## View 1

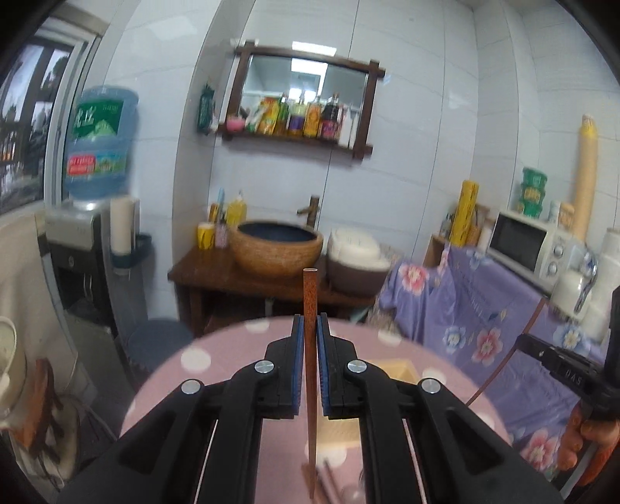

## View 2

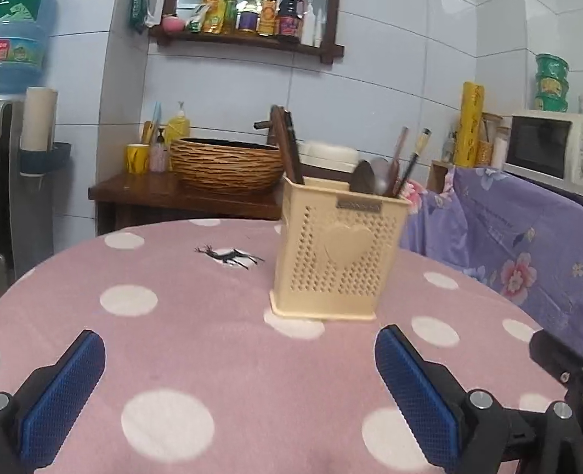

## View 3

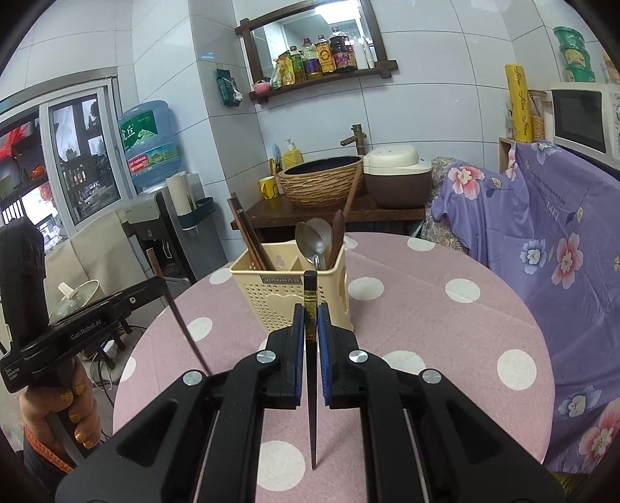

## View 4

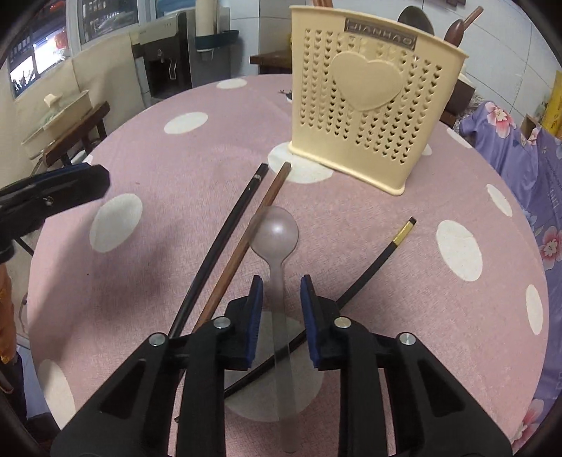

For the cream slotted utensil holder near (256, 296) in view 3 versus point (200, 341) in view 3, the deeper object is point (200, 341) in view 3.
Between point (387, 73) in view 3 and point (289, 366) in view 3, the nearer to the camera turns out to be point (289, 366) in view 3.
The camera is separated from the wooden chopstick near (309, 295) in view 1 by 11.3 cm.
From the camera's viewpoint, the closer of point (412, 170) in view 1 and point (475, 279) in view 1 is point (475, 279) in view 1.
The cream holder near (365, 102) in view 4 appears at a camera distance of 14.4 cm.
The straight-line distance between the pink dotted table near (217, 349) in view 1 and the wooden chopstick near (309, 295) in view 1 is 47.5 cm.
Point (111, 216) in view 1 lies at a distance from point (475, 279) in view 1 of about 142.9 cm.
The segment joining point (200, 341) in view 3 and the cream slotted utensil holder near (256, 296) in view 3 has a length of 20.3 cm.
